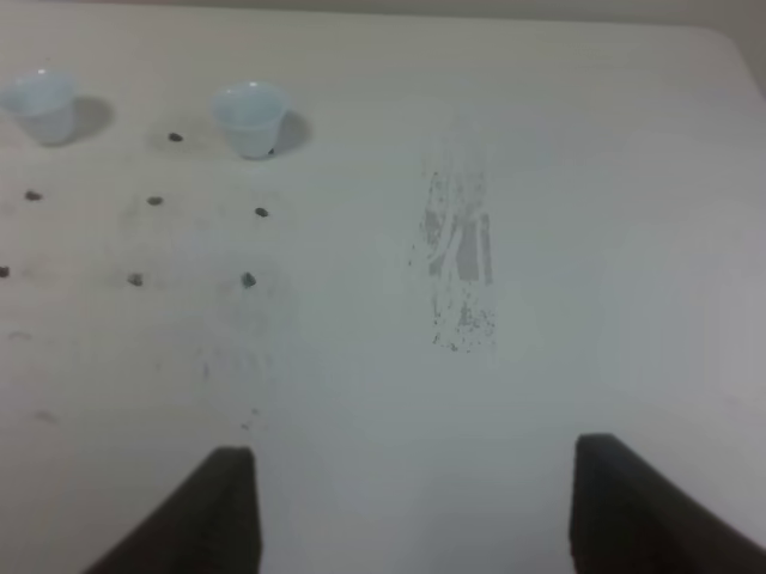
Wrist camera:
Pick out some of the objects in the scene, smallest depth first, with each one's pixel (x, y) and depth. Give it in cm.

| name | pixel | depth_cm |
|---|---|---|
| small white cup | [41, 101] | 54.8 |
| small white cup | [250, 115] | 55.0 |

